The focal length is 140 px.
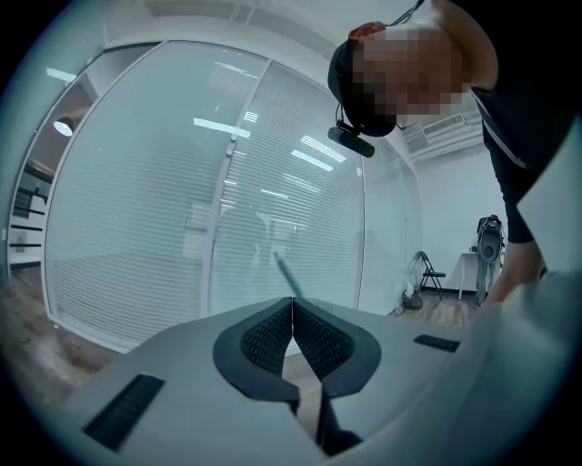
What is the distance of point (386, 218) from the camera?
1.255 meters

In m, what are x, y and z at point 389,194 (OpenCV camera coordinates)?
(1.133, -0.434, 1.358)

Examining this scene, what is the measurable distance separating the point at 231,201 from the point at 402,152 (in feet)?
9.623

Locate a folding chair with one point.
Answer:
(426, 274)

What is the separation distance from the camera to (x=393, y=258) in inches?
51.45

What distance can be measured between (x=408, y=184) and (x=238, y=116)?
2558 millimetres

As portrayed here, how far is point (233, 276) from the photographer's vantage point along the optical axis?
58.7 centimetres

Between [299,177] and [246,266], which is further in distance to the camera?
[299,177]

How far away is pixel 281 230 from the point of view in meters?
0.713

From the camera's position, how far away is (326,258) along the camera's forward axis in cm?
84.6

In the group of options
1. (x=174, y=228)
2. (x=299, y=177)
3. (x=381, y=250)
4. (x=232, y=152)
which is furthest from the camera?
(x=381, y=250)

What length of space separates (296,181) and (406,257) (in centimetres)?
184.6

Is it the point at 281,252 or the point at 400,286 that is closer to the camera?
the point at 281,252

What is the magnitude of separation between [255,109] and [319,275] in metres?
1.114

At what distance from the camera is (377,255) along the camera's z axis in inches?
44.74

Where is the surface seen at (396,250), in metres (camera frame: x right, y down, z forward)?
(1.229, 0.220, 1.362)

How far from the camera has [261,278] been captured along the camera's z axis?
0.648 m

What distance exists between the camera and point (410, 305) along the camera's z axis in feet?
4.411
